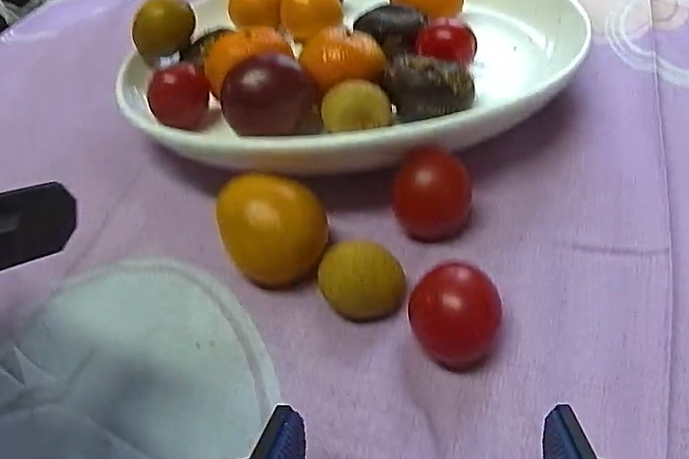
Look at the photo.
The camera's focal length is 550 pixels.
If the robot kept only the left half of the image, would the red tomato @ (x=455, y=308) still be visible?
No.
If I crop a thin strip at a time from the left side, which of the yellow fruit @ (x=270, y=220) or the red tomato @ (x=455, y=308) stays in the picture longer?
The red tomato.
